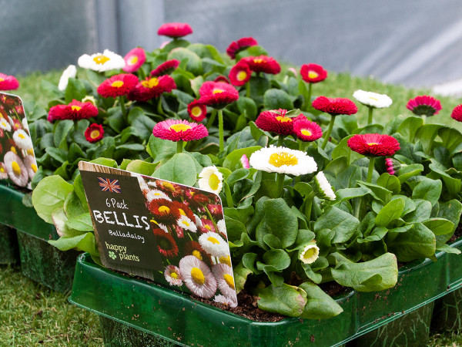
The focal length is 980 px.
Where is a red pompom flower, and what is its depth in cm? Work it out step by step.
Pixel: (179, 130)
Edges: (152, 129), (208, 132)
Size in pixels = sqrt((208 - 152)^2 + (132 - 129)^2) = 56 px
Actual size: about 3.7 cm
Depth = focal length * actual size / size in pixels = 980 * 3.7 / 56 = 64.8 cm
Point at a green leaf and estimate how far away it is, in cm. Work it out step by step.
Pixel: (368, 274)
Edges: (333, 276), (397, 271)
Size in pixels = sqrt((397 - 333)^2 + (276 - 271)^2) = 64 px
Actual size: about 4.1 cm
Depth = focal length * actual size / size in pixels = 980 * 4.1 / 64 = 62.8 cm
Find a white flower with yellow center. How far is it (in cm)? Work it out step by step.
Pixel: (282, 161)
Edges: (250, 156), (316, 165)
Size in pixels = sqrt((316 - 250)^2 + (165 - 156)^2) = 67 px
Actual size: about 4.2 cm
Depth = focal length * actual size / size in pixels = 980 * 4.2 / 67 = 61.4 cm
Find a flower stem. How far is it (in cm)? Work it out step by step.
Pixel: (221, 129)
Edges: (219, 109), (221, 150)
Size in pixels = sqrt((221 - 219)^2 + (150 - 109)^2) = 41 px
Actual size: about 3.2 cm
Depth = focal length * actual size / size in pixels = 980 * 3.2 / 41 = 76.5 cm
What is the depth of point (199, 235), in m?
0.60
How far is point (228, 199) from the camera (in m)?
0.64
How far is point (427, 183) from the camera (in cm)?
69.3
